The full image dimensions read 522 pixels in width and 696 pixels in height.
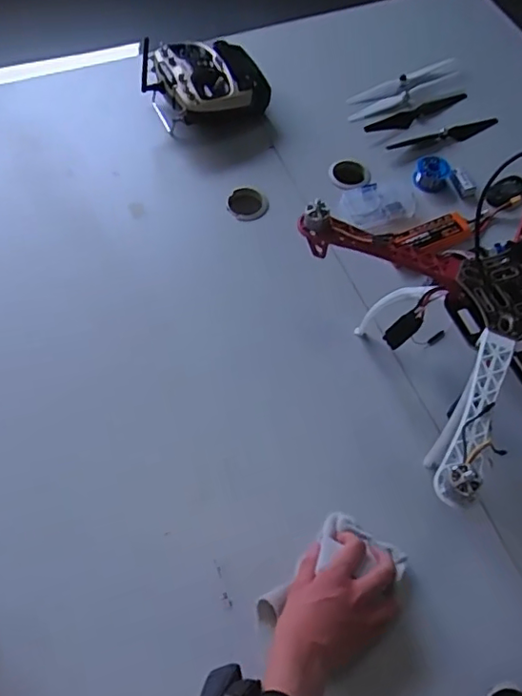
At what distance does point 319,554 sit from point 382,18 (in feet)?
3.17

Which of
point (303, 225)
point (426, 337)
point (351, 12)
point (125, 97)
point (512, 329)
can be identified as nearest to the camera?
point (512, 329)

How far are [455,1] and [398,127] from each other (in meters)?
0.33

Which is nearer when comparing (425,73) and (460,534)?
(460,534)

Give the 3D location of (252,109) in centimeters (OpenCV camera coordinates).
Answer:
(-1.4, -40.2, 93.9)

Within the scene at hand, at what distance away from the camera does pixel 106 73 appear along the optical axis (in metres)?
0.93

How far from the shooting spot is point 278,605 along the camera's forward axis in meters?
0.57

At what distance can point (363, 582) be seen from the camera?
0.56 m

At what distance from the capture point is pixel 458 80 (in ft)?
3.26

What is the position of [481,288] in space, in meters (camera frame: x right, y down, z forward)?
(0.233, -0.063, 0.588)

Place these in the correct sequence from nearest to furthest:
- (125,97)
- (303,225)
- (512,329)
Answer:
1. (512,329)
2. (303,225)
3. (125,97)

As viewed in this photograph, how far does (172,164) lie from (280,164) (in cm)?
18.4

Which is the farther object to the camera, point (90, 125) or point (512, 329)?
point (90, 125)

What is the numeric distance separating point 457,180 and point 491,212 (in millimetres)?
75

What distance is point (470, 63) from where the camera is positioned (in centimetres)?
99.9

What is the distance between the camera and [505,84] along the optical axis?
966mm

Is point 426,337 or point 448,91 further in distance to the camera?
point 448,91

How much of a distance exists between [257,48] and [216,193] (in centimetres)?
35.0

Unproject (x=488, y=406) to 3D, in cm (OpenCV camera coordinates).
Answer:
(21.4, 5.5, 52.5)

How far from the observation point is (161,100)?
0.98 meters

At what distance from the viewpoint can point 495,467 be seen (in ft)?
2.26

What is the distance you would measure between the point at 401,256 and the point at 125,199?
0.50m

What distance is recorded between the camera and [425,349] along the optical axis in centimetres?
76.1
